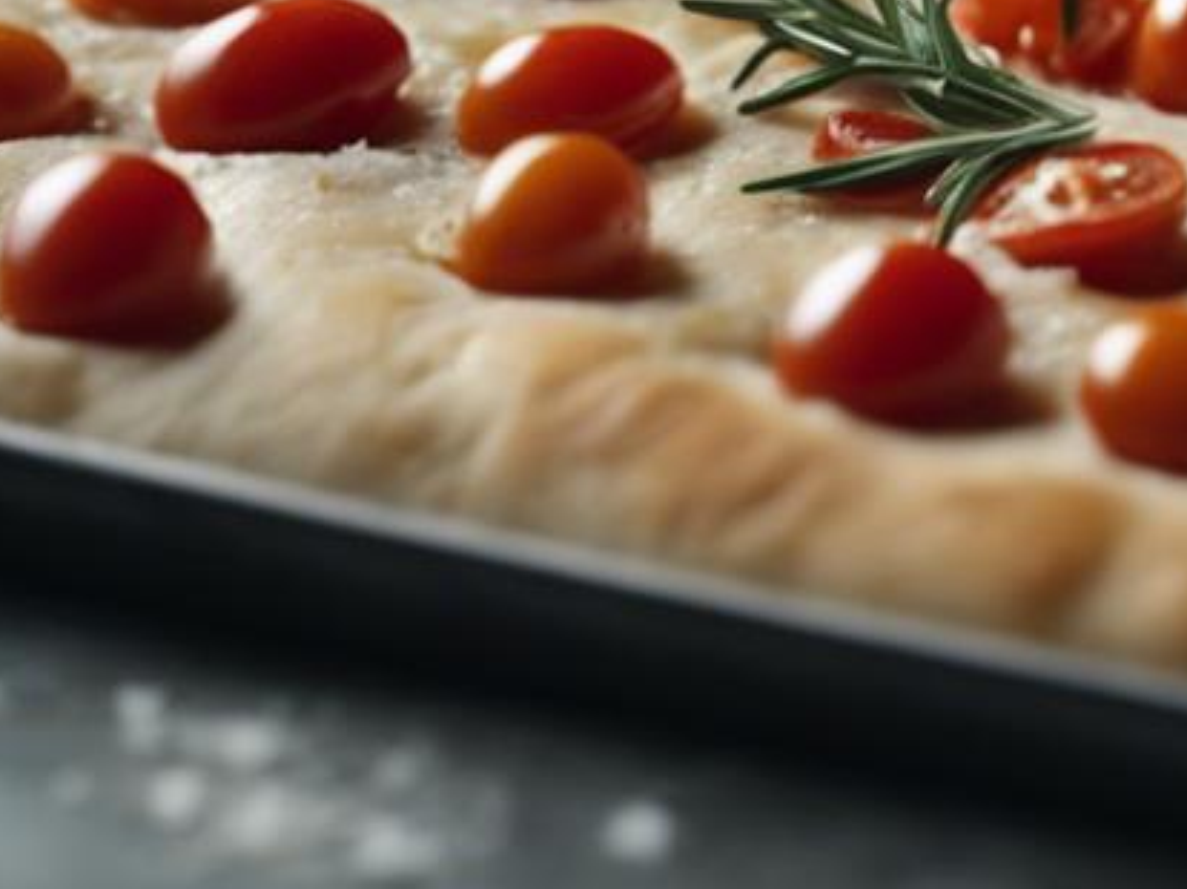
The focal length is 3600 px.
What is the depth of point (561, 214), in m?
0.431
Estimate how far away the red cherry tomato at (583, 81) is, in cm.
47.5
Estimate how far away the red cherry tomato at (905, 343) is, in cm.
40.0
